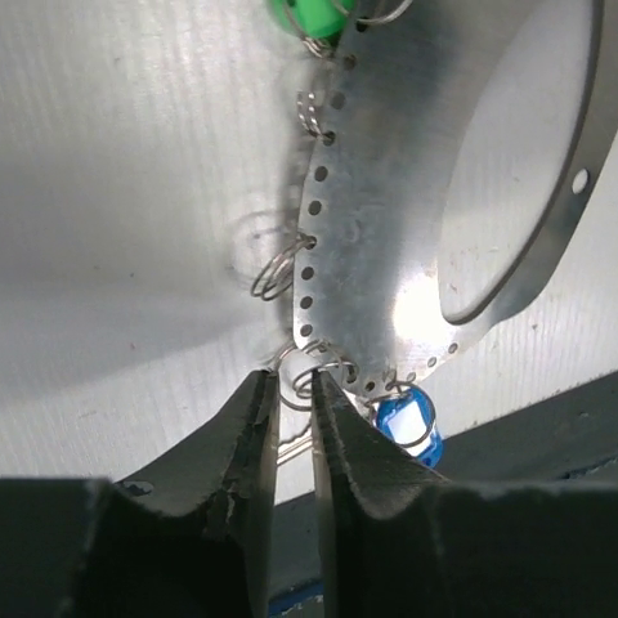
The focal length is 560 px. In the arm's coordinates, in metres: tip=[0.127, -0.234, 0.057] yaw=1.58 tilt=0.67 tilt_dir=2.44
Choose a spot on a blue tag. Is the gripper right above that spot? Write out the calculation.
Blue tag: at (403, 415)
Spot straight below the gripper: (253, 341)
Error right in the image ≈ 0.058 m
Error up in the image ≈ -0.041 m
Image right, in the arm's axes = (cos(yaw), sin(yaw)) = (cos(1.58), sin(1.58)) = (-0.009, 1.000)
Image up, in the arm's axes = (-sin(yaw), cos(yaw)) = (-1.000, -0.009)
Move = error right × image right + error up × image up = 0.058 × (-0.009, 1.000) + (-0.041) × (-1.000, -0.009) = (0.040, 0.058) m
New position = tip + move = (0.127, -0.234) + (0.040, 0.058) = (0.167, -0.176) m
Distance to move = √(0.040² + 0.058²) = 0.070 m
Lined up (within 0.02 m)? 0.070 ≥ 0.02, so no
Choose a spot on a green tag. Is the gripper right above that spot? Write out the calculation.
Green tag: at (327, 26)
Spot straight below the gripper: (253, 341)
Error right in the image ≈ 0.017 m
Error up in the image ≈ 0.087 m
Image right, in the arm's axes = (cos(yaw), sin(yaw)) = (cos(1.58), sin(1.58)) = (-0.009, 1.000)
Image up, in the arm's axes = (-sin(yaw), cos(yaw)) = (-1.000, -0.009)
Move = error right × image right + error up × image up = 0.017 × (-0.009, 1.000) + 0.087 × (-1.000, -0.009) = (-0.087, 0.016) m
New position = tip + move = (0.127, -0.234) + (-0.087, 0.016) = (0.040, -0.218) m
Distance to move = √((-0.087)² + 0.016²) = 0.088 m
Lined up (within 0.02 m)? 0.088 ≥ 0.02, so no
